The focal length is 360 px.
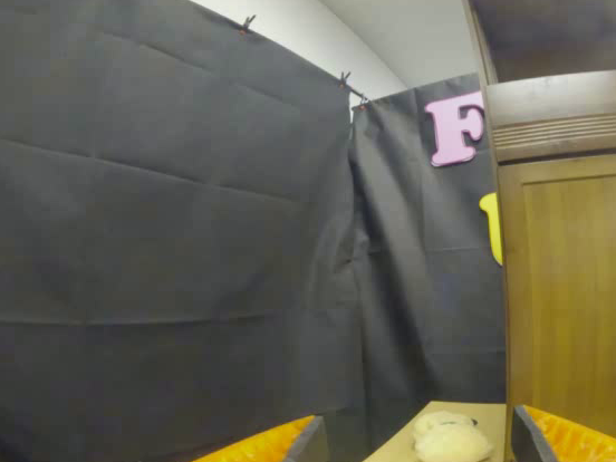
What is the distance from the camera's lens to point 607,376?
9.19 inches

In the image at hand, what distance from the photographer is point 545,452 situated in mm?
71

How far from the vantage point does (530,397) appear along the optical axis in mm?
279

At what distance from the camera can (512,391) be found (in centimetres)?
29.3
